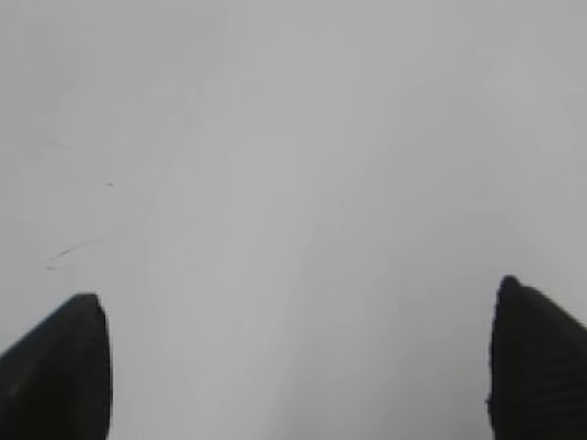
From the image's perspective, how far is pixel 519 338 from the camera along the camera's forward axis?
0.11 m

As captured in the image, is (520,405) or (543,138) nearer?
(520,405)

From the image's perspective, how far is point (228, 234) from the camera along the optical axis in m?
0.37

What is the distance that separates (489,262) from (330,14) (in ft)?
0.66

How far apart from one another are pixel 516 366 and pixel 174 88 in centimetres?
34.9

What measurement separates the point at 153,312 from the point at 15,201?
102 mm

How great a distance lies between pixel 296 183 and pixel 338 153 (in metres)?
0.03

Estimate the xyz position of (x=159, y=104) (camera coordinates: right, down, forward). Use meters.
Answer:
(-0.078, -0.067, 0.422)

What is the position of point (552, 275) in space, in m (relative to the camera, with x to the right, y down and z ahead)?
(0.126, 0.027, 0.357)

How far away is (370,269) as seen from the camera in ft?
1.18

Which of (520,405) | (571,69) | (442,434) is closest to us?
(520,405)

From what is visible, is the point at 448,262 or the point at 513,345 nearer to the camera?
the point at 513,345

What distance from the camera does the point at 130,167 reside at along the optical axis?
39.7 centimetres

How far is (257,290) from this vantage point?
1.164 feet

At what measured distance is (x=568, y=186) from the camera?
1.272 ft

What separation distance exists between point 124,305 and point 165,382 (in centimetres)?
4.5

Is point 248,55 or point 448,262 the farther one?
point 248,55

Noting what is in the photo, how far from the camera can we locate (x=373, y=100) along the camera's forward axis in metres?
0.42

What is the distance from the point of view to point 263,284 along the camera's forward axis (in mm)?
357

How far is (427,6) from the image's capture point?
46.8cm

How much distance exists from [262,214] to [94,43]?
6.59 inches

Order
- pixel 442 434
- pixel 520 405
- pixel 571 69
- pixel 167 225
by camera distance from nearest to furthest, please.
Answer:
pixel 520 405 < pixel 442 434 < pixel 167 225 < pixel 571 69

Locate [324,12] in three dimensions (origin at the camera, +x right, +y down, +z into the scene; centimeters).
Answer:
(2.0, -13.4, 46.6)
